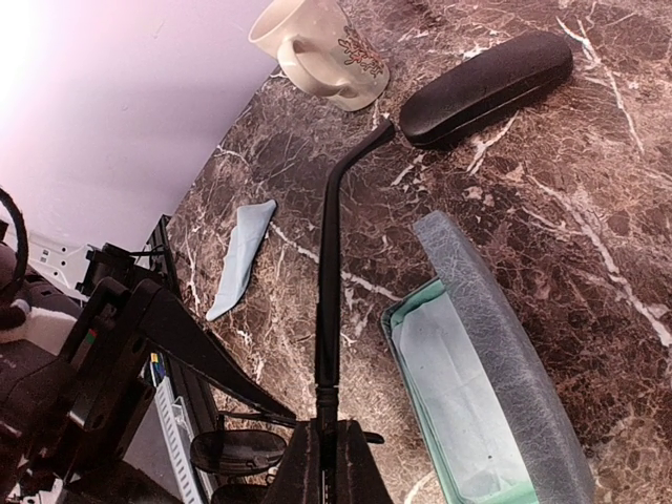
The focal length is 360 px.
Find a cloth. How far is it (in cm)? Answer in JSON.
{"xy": [253, 217], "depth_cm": 41.6}
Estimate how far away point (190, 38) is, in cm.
52.4
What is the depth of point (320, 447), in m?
0.08
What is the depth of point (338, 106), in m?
0.39
